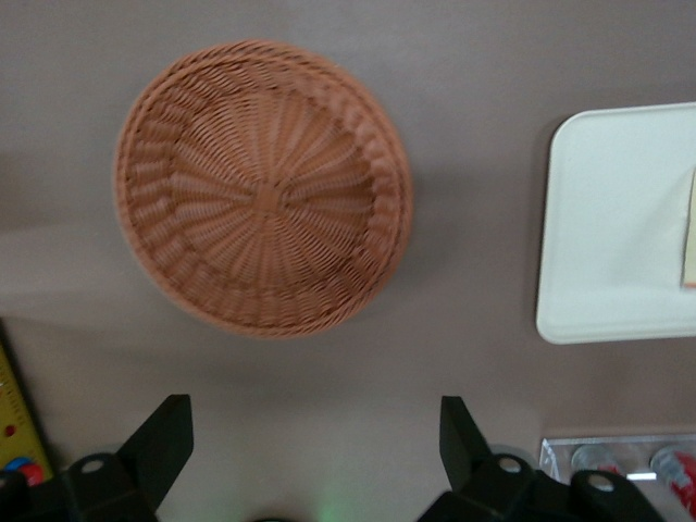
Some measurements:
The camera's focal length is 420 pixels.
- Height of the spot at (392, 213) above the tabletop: 5.0 centimeters.
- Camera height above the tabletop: 45.6 centimeters.
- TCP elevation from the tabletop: 32.3 centimeters.
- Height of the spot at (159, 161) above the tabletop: 2.4 centimeters.
